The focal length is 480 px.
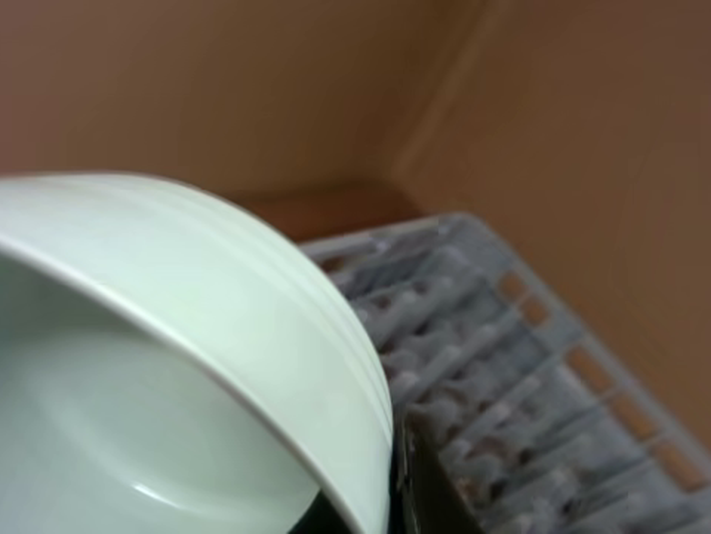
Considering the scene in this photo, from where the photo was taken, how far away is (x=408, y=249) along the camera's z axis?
439 mm

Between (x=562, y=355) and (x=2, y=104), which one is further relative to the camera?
(x=562, y=355)

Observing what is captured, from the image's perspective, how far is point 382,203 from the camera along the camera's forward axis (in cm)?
62.5

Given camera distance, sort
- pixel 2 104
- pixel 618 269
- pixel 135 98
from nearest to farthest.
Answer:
pixel 2 104
pixel 135 98
pixel 618 269

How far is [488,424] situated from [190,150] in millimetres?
348

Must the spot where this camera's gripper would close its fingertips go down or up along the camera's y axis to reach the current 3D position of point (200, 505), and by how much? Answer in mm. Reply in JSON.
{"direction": "down", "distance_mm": 28}

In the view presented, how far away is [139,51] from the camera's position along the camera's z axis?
32.0cm

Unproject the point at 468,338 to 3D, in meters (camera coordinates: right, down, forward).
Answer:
(0.110, 0.070, 0.459)

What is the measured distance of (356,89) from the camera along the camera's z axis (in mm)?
491

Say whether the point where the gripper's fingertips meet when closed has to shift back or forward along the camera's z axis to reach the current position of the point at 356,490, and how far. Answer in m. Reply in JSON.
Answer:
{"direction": "back", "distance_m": 0.031}

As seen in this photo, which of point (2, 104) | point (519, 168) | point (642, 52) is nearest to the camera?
point (2, 104)

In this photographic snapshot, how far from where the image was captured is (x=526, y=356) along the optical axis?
18.09 inches

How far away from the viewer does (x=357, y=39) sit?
43.7 centimetres

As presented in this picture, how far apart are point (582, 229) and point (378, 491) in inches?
19.85

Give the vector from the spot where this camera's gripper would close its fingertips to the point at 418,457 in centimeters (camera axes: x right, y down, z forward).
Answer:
(0.4, -0.5, -2.1)

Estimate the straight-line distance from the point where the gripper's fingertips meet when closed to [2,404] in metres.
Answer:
0.086

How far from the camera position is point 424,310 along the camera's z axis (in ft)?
1.463

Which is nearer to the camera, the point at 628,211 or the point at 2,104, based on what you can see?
the point at 2,104

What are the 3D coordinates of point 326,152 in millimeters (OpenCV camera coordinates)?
(-31, -128, 540)

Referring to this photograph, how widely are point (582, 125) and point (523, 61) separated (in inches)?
3.84

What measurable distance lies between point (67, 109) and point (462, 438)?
14.71 inches

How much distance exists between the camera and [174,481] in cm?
12.8

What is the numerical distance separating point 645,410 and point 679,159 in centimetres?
23.7

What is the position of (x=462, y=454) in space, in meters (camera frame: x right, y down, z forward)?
(0.087, 0.152, 0.383)

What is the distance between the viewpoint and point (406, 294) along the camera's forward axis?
1.447ft

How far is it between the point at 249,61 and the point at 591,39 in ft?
1.108

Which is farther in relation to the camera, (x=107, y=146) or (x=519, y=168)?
(x=519, y=168)
